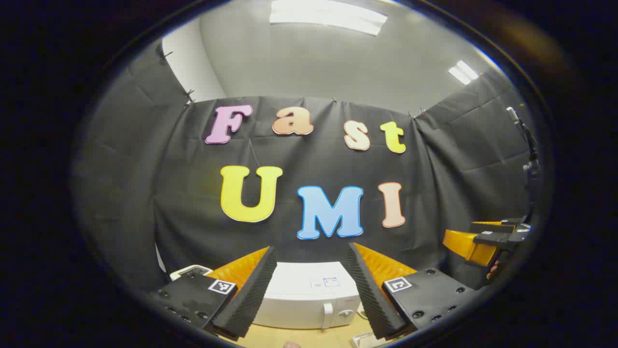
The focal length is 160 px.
Compared with the point at 287,143, is the point at 202,79 closer to the camera? (Y/N) Answer: N
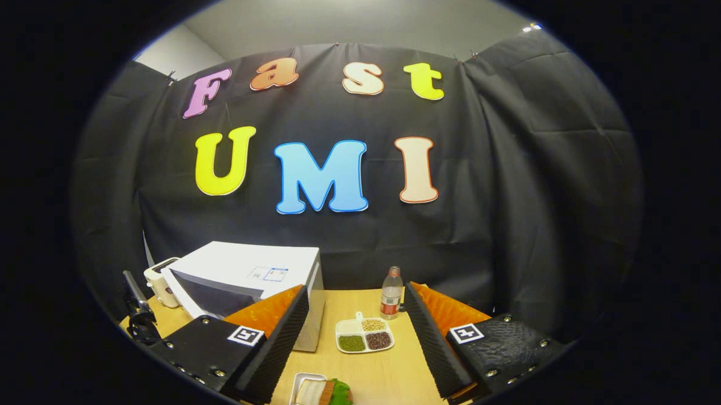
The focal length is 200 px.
Compared with the point at 299,271, is the point at 337,293 closer to the camera? (Y/N) Answer: N
